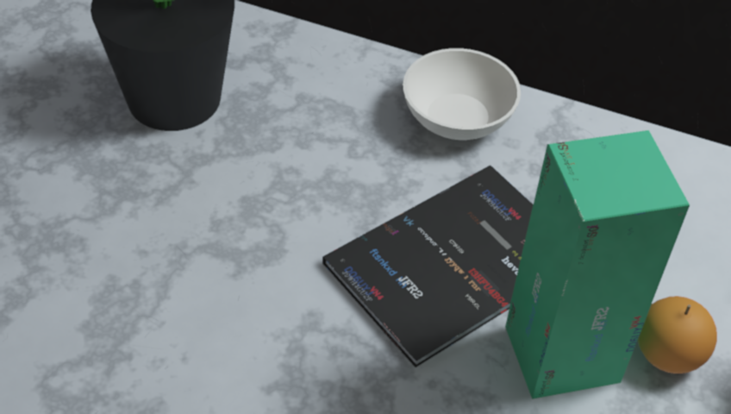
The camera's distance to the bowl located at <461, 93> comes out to 108 centimetres.
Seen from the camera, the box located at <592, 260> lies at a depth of 74 centimetres.
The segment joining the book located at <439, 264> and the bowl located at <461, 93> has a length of 21 centimetres.
